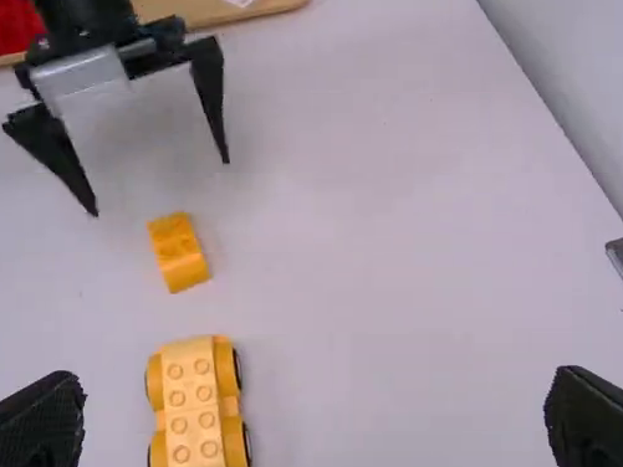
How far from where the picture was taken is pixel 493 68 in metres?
0.487

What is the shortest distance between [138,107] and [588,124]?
42.2 centimetres

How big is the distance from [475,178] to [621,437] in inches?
14.68

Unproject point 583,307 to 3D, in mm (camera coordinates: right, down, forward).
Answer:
(211, 57, 375)

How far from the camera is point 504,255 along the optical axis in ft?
1.287

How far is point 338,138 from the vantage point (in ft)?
1.439

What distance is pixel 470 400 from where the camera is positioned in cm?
34.0

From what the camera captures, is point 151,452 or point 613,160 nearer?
point 151,452

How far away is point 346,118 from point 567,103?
0.223 m

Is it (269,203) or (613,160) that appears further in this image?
(613,160)

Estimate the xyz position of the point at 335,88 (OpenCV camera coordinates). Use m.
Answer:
(0.023, -0.139, 0.465)

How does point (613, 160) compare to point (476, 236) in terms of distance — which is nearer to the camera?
point (476, 236)

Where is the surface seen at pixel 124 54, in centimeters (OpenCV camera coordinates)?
(-9.6, -9.3, 24.8)

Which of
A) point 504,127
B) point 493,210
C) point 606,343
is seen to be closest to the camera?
point 606,343

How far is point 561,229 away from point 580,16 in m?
0.200

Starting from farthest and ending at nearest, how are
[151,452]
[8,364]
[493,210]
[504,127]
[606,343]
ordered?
[504,127] > [493,210] > [606,343] > [8,364] > [151,452]

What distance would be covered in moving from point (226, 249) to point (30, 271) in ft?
0.491

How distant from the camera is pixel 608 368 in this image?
35.4 cm

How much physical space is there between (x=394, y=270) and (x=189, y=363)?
0.168m

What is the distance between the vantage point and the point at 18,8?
1.490ft

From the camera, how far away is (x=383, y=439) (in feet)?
1.074

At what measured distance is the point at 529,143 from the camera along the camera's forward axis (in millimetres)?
445

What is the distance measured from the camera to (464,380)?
1.136 ft
